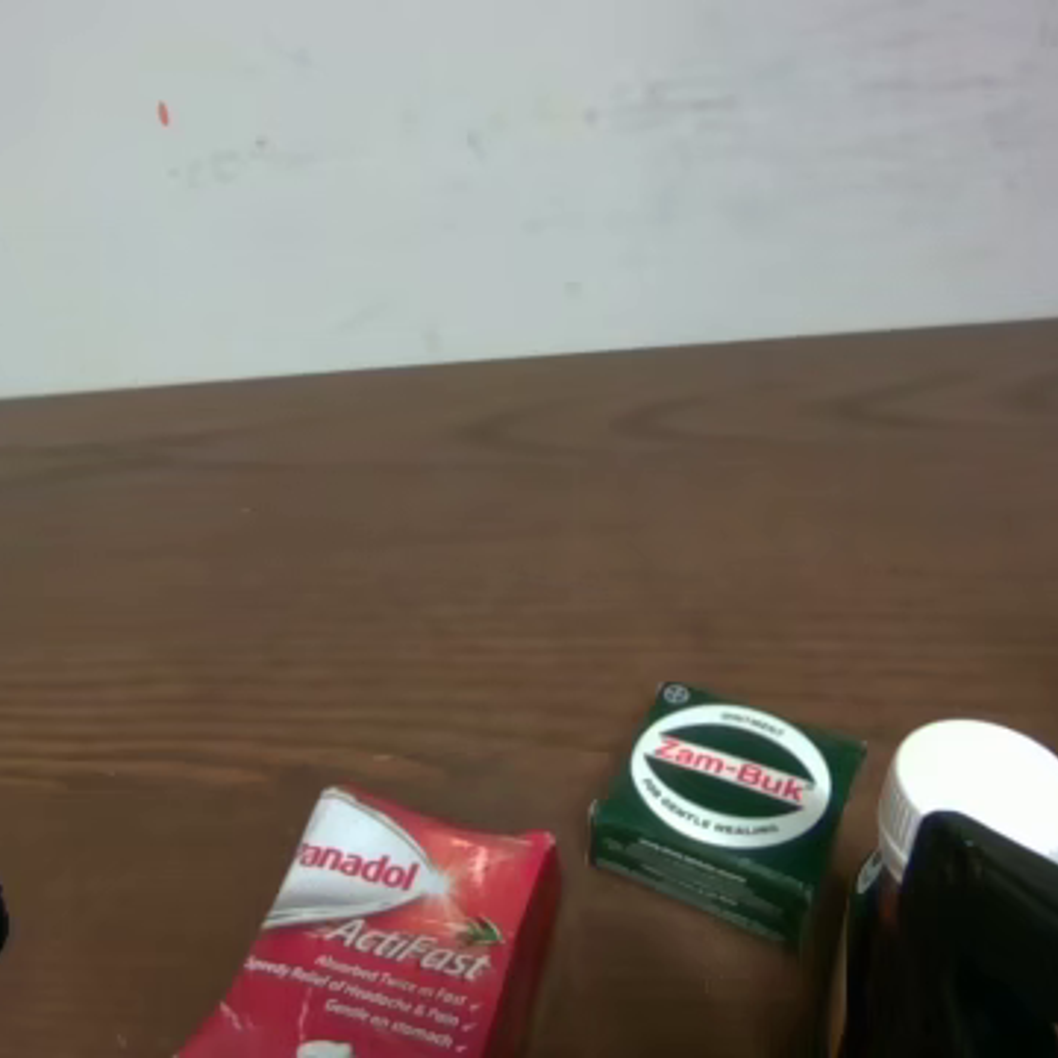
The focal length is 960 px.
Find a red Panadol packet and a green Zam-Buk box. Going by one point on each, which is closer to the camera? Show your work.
Red Panadol packet: pixel (398, 953), depth ~ 22.9 cm
Green Zam-Buk box: pixel (718, 812), depth ~ 26.6 cm
Comparison: 22.9 < 26.6
Closer to the camera: red Panadol packet
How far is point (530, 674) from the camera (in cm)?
36.0
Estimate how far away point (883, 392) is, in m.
0.519
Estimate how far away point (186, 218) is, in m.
0.592
